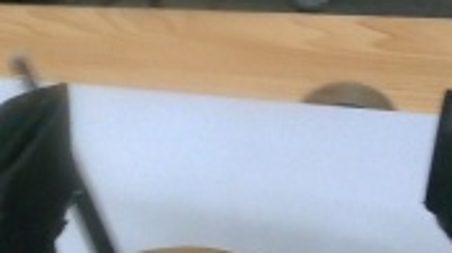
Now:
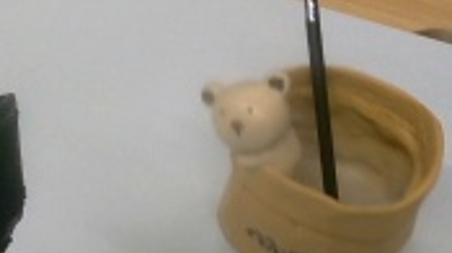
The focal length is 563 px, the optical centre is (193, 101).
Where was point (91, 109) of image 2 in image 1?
out of view
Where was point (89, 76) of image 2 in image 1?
out of view
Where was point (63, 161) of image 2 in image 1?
out of view
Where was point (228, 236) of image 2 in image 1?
out of view
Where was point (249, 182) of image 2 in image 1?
out of view
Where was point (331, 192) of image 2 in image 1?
out of view
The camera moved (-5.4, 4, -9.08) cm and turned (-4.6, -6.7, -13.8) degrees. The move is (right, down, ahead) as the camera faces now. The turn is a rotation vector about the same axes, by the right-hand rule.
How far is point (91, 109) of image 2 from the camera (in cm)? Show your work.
Same point in image 1: out of view, so can't triangulate
Estimated depth ≈ 33.4 cm
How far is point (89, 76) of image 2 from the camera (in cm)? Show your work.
Same point in image 1: out of view, so can't triangulate
Estimated depth ≈ 35.4 cm
